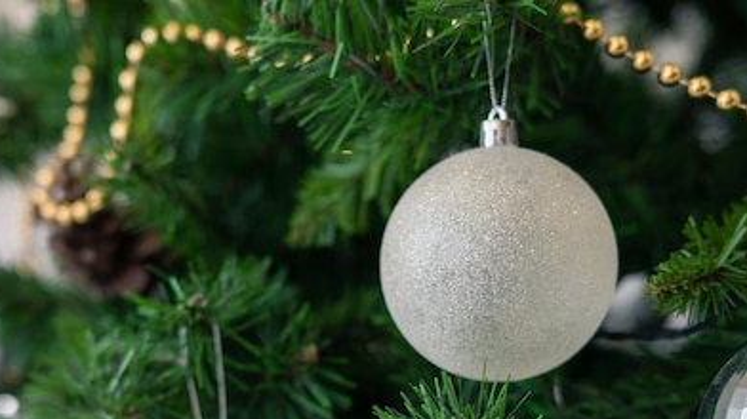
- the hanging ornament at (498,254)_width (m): 0.08
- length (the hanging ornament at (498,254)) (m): 0.12
